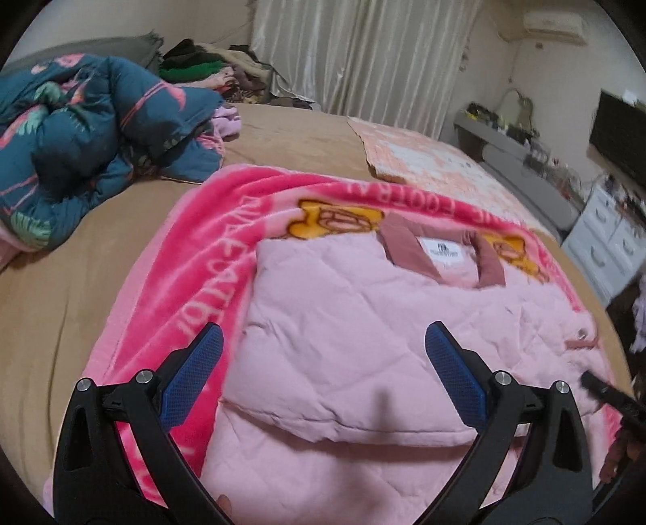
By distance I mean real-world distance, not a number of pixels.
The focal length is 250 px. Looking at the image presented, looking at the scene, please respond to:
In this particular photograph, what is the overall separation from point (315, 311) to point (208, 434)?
0.149 metres

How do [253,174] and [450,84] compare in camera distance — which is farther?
[450,84]

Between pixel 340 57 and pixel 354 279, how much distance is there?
2.456 m

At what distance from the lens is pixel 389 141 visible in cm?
100.3

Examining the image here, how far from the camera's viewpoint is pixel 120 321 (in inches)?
8.70

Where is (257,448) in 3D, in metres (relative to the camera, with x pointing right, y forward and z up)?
(-0.049, 0.140, -0.143)

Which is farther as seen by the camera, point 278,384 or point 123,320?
point 123,320

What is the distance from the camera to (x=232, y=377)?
6.69 inches

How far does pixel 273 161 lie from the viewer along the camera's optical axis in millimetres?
623

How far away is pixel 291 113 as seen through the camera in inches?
45.21

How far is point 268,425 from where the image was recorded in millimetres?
156

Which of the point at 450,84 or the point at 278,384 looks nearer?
the point at 278,384

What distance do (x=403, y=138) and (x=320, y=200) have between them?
0.982 meters

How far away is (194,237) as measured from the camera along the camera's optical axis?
1.106 feet

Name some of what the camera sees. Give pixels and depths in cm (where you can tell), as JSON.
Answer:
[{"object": "white neck label", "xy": [442, 252], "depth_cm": 37.7}, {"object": "tan bed sheet", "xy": [72, 291]}, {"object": "metal snap", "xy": [582, 332]}, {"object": "pink quilted jacket", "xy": [363, 323], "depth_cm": 19.5}, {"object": "hot-pink blanket", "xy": [194, 275], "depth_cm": 28.1}, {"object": "dark teal floral comforter", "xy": [81, 133]}]

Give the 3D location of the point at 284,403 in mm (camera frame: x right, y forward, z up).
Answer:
(-26, 148, -101)

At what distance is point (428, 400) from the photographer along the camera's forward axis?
0.142 m

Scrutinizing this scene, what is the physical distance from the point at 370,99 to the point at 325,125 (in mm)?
1530
